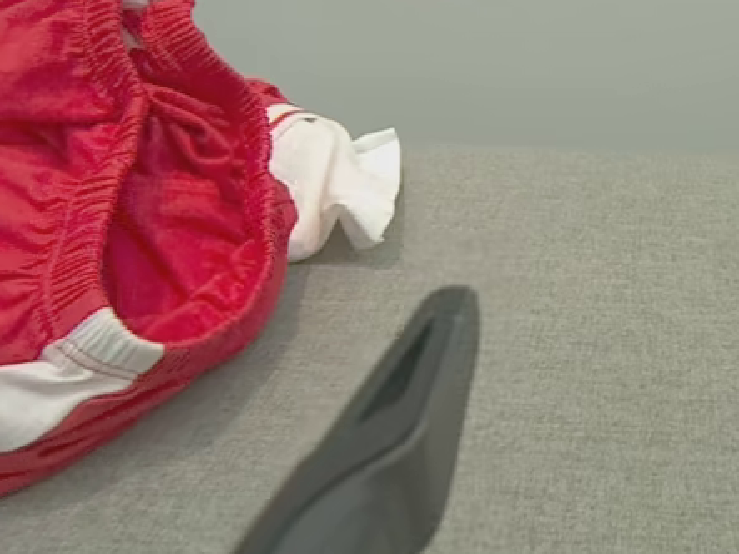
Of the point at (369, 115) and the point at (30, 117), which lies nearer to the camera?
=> point at (30, 117)
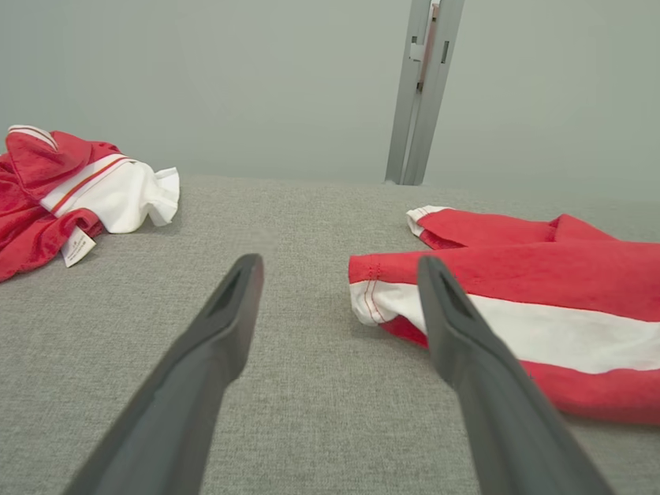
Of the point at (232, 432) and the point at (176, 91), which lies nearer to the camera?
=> point at (232, 432)
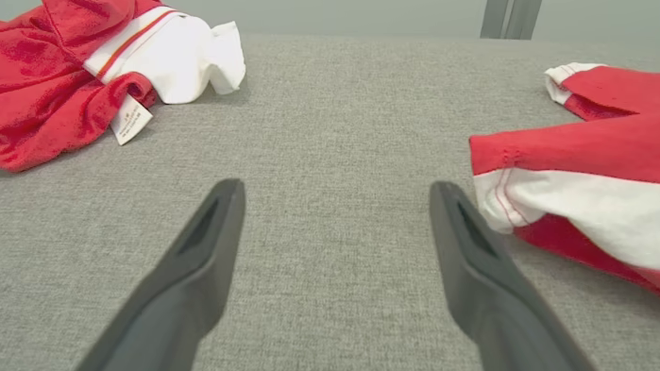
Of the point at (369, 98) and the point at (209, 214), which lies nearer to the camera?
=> point at (209, 214)
